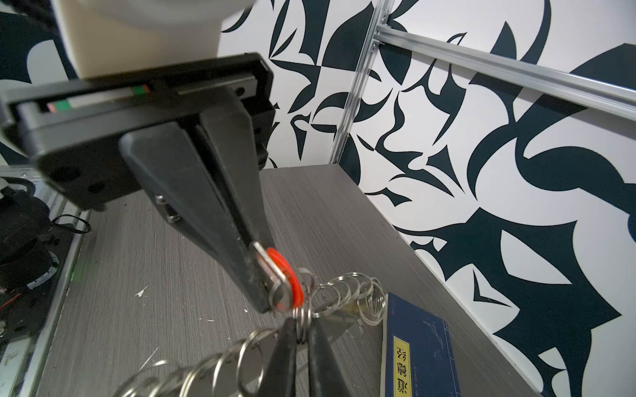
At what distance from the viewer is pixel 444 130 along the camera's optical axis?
53.1 centimetres

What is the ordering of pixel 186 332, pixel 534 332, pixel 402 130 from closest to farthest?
1. pixel 186 332
2. pixel 534 332
3. pixel 402 130

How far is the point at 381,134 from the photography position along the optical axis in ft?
2.289

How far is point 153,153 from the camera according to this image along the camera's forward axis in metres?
0.079

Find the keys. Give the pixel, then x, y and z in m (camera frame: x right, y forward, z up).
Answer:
(275, 277), at (-0.010, 0.081, -0.026)

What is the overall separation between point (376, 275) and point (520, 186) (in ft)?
1.047

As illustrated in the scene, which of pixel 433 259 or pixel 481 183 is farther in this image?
pixel 433 259

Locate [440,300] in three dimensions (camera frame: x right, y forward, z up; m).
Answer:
(0.305, 0.496, -0.209)

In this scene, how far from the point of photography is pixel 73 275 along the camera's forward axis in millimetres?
376

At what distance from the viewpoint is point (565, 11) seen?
346 millimetres

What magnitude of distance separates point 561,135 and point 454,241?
10.33 inches

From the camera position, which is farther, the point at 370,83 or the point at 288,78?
the point at 370,83

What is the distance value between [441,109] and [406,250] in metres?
0.340

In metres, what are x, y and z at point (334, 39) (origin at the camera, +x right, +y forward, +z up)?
(0.088, 0.638, 0.433)

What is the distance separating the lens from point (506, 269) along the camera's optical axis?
1.470 feet

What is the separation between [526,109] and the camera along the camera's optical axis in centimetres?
40.0

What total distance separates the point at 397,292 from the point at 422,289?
0.067m

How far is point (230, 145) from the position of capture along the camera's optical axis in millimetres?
92
